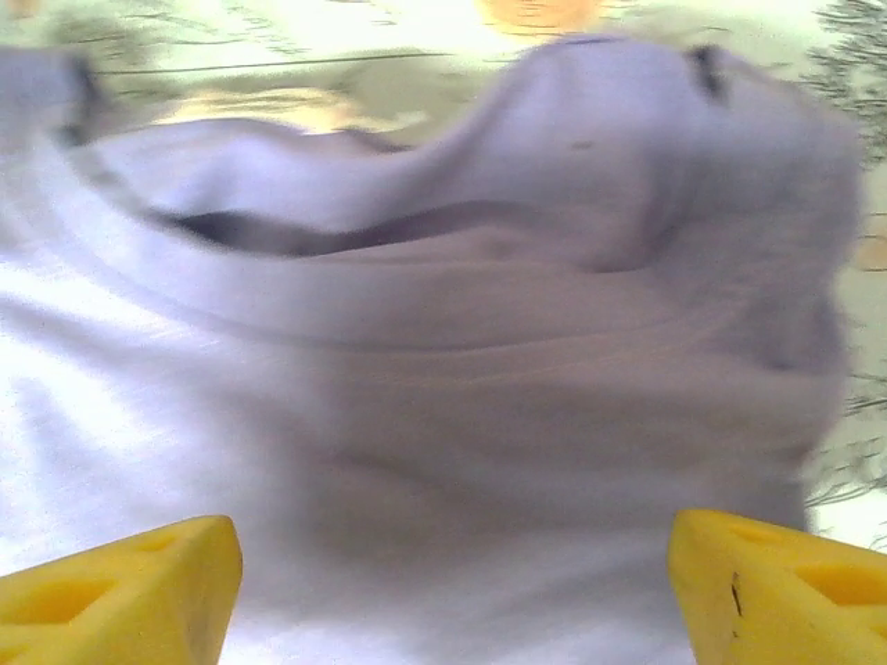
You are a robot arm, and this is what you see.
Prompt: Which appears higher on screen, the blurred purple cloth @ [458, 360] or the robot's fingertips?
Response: the blurred purple cloth @ [458, 360]

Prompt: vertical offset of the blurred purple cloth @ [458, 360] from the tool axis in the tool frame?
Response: up: 2.3 cm

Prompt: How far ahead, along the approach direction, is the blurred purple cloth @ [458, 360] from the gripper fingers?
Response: 2.3 cm

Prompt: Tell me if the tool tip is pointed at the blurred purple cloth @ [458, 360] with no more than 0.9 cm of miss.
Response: no

